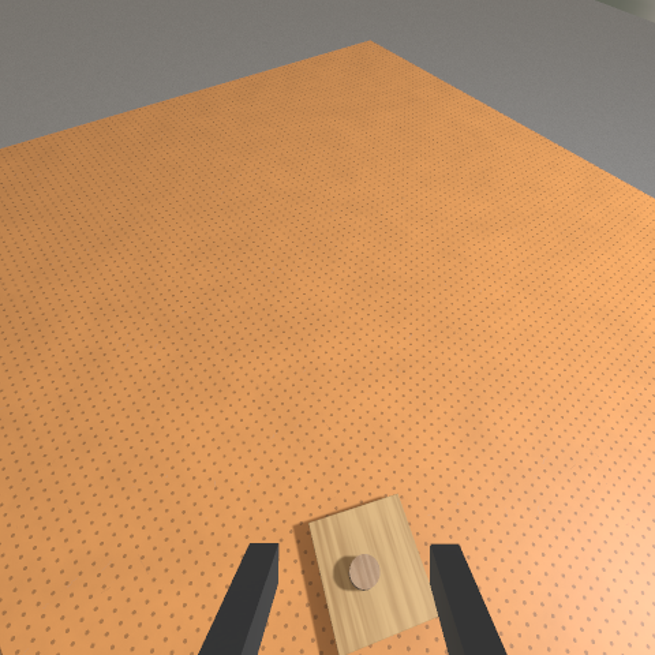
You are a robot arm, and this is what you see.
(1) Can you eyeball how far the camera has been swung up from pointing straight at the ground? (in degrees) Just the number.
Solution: 35
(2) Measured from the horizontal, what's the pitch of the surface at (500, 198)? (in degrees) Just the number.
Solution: 0
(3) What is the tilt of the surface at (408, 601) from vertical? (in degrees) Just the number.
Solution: 90
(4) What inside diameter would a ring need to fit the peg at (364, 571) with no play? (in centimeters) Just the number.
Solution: 3
